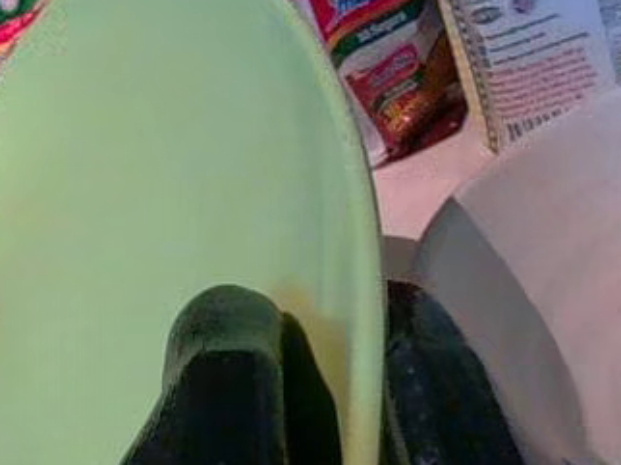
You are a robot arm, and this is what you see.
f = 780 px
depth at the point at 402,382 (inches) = 2.8
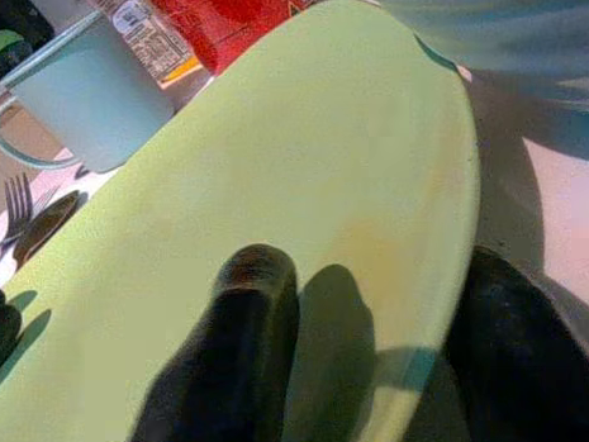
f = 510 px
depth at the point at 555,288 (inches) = 4.0
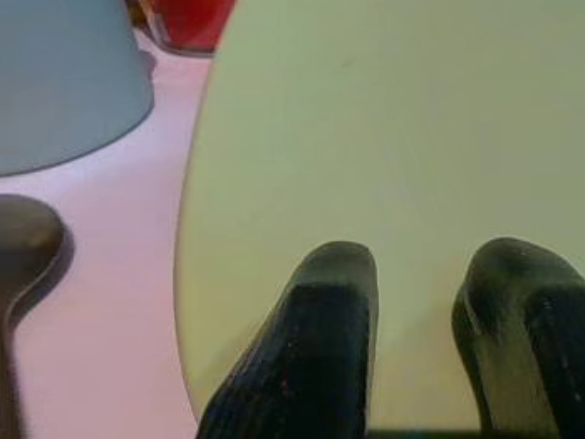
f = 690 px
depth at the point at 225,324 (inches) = 4.8
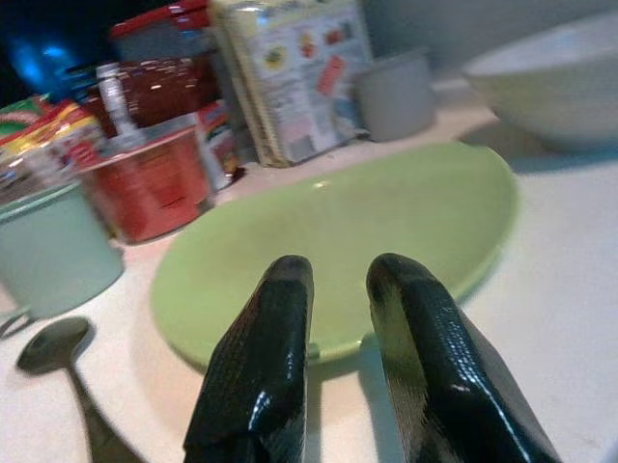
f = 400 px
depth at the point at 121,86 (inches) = 17.7
